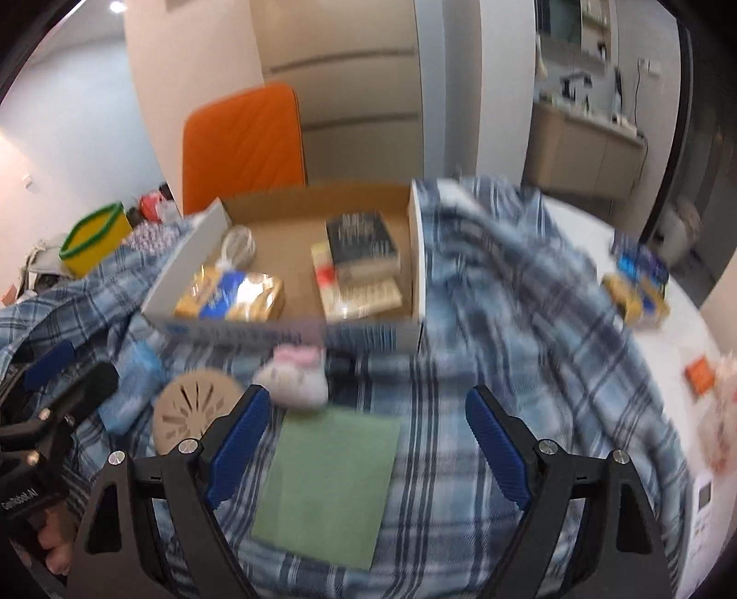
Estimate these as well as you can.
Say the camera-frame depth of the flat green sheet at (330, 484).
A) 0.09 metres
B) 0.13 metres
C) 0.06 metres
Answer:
B) 0.13 metres
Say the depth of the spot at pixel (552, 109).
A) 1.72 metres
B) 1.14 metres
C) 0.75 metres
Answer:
C) 0.75 metres
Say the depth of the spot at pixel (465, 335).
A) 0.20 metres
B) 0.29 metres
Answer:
A) 0.20 metres
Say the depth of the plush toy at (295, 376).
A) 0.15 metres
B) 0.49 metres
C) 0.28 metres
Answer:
A) 0.15 metres
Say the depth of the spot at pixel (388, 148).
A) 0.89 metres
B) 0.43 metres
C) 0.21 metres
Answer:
A) 0.89 metres
